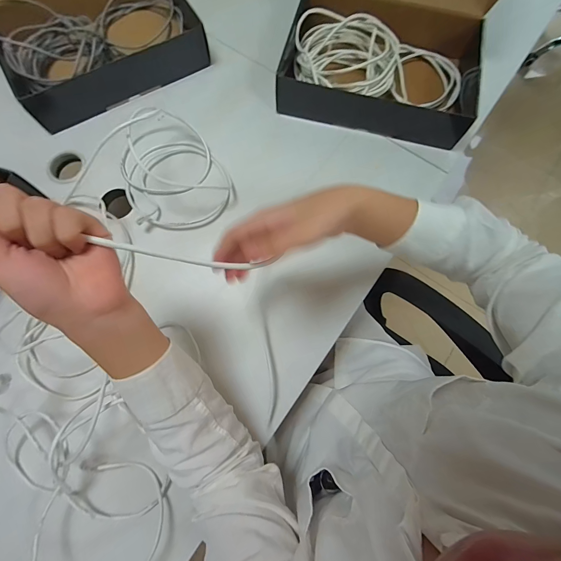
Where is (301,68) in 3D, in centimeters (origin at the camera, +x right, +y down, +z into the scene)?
(4.0, -40.9, 58.9)

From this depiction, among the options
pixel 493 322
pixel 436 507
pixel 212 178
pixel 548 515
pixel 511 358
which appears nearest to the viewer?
pixel 548 515

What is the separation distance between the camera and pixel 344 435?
0.431 m

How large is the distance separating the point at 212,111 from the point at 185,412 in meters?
0.534

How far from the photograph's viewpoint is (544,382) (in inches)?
9.73

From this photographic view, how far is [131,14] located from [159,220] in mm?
503

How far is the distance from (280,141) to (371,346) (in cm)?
42.7

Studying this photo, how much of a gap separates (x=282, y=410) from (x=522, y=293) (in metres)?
0.332

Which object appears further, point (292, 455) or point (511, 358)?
point (292, 455)

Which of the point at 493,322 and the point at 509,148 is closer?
the point at 493,322

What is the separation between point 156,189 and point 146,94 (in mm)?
211

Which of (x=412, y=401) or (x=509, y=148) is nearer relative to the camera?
(x=412, y=401)

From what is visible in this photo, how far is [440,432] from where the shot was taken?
0.288 meters

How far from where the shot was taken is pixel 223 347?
471 mm

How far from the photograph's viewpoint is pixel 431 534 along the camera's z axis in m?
0.224

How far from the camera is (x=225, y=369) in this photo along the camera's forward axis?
1.525 ft

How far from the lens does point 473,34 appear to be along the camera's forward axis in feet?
1.914

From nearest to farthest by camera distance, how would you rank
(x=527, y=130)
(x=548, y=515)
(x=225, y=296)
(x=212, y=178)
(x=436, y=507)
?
(x=548, y=515) < (x=436, y=507) < (x=225, y=296) < (x=212, y=178) < (x=527, y=130)

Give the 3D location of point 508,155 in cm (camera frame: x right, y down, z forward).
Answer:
(109.0, -59.7, 145.4)

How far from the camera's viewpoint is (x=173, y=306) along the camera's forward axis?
0.476 m

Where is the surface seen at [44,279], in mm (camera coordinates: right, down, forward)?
(-174, -1, 226)

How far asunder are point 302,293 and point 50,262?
0.323 meters

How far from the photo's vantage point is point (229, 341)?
472mm
